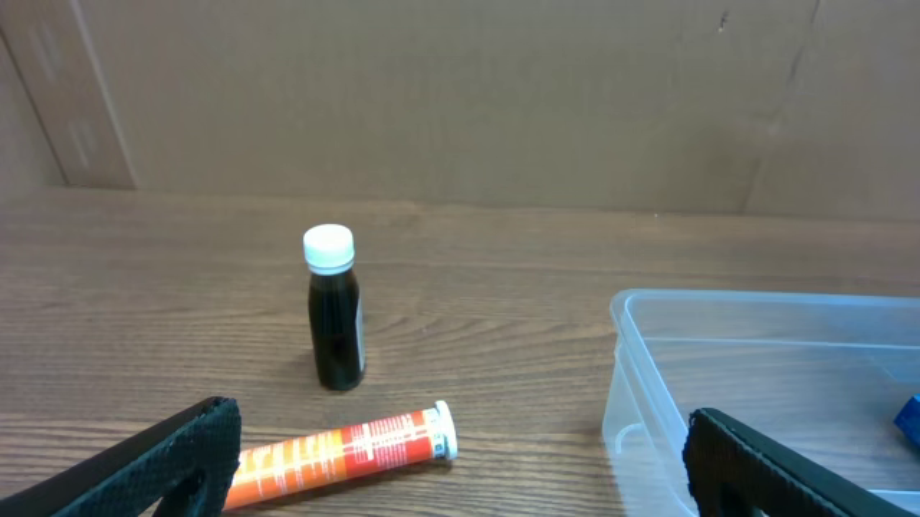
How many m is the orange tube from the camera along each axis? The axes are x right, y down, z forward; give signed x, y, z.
[-0.064, 0.103, 0.254]
